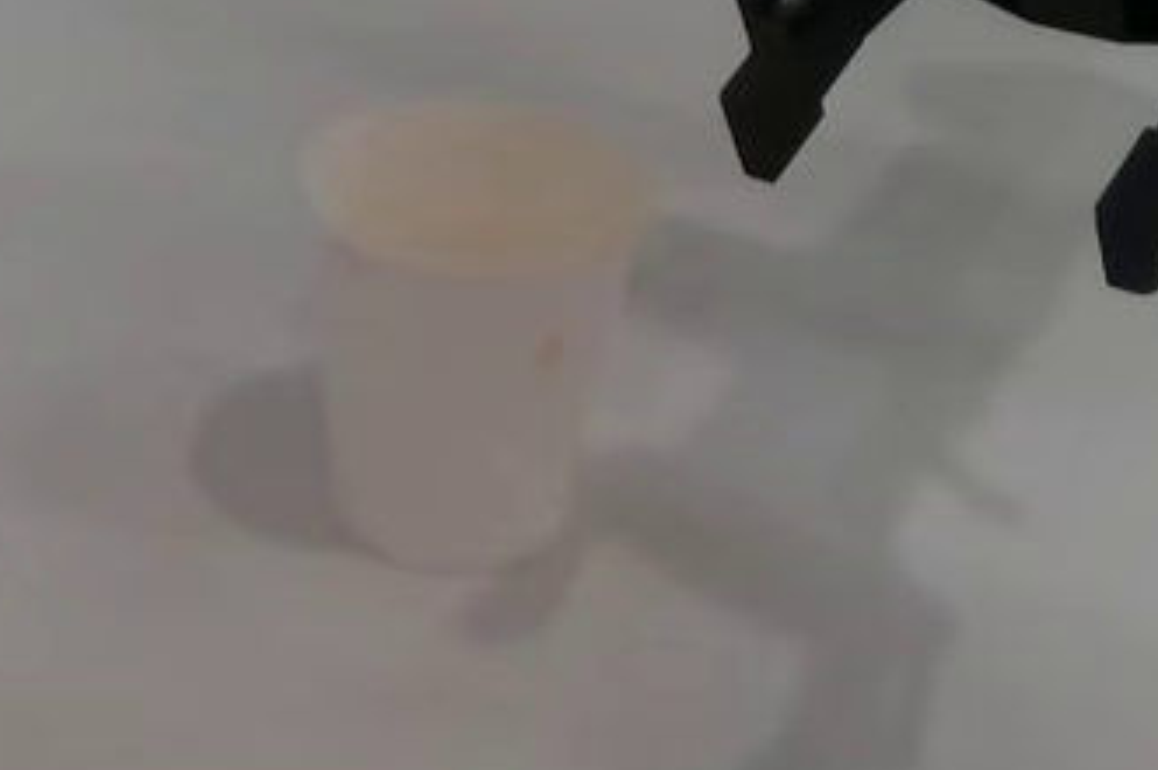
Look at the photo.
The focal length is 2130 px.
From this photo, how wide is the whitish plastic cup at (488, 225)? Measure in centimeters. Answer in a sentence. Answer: Width-wise, the whitish plastic cup at (488, 225) comes in at 6cm.
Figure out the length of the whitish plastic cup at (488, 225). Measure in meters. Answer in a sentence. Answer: The longest side of the whitish plastic cup at (488, 225) is approximately 0.10m.
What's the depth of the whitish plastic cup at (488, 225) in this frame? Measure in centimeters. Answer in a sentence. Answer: The z-distance from the camera to the whitish plastic cup at (488, 225) is 45cm.
